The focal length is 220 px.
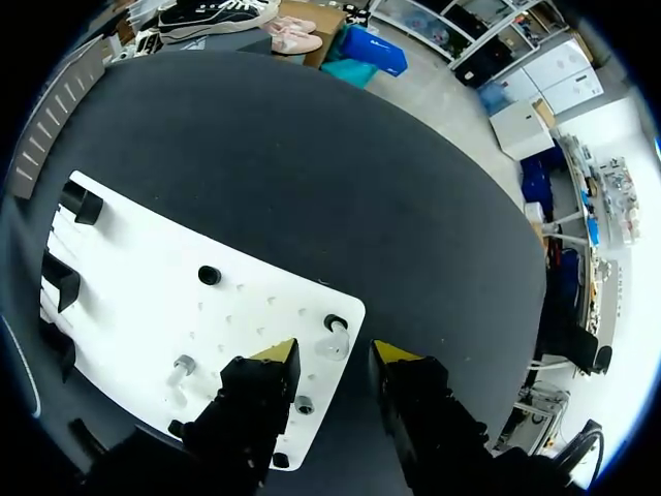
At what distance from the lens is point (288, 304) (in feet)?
0.42

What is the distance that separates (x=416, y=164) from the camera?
0.590ft

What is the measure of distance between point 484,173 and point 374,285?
8.81 inches

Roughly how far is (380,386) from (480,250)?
0.19 meters

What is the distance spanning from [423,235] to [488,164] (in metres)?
1.97

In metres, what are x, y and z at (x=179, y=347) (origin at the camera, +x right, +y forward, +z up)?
(-0.098, 0.103, -0.056)

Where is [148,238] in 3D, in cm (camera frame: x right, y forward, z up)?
(-12.1, 10.2, 1.4)

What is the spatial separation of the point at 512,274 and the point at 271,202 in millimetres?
300

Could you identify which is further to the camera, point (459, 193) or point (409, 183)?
point (459, 193)

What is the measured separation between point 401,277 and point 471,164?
7.15 inches

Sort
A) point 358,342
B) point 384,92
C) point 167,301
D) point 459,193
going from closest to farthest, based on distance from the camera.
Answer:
point 167,301 → point 358,342 → point 459,193 → point 384,92

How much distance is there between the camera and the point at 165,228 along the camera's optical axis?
10.7 cm

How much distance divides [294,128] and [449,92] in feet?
7.58

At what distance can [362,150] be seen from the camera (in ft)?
0.53

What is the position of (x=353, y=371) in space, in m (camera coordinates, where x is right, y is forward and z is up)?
(0.014, 0.144, -0.082)

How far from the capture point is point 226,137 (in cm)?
13.0

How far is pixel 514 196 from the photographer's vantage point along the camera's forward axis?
1552 mm

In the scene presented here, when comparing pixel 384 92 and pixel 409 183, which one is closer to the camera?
pixel 409 183

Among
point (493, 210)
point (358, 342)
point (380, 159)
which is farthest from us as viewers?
point (493, 210)

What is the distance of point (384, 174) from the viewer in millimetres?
167

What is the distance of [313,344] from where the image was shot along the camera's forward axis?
130 mm

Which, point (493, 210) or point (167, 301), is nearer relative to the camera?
point (167, 301)

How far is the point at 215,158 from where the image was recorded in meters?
0.13
